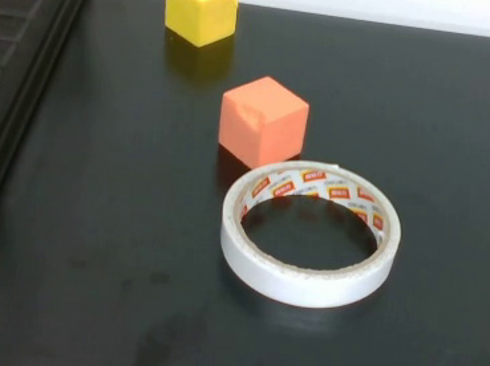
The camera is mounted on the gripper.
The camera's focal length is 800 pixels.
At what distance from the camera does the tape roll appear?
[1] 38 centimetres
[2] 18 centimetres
[1]
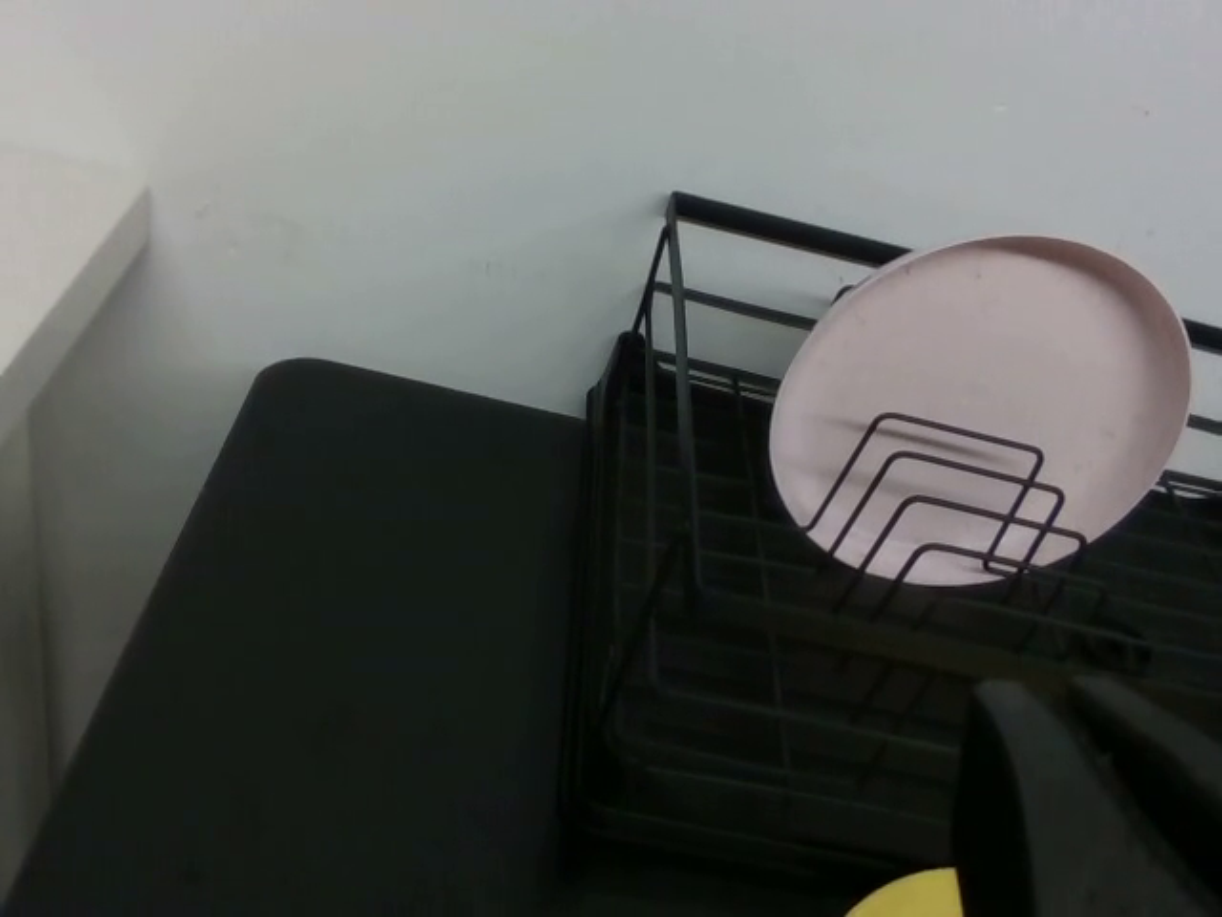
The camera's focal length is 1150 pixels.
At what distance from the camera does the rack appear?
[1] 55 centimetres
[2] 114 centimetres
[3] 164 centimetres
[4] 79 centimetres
[1]
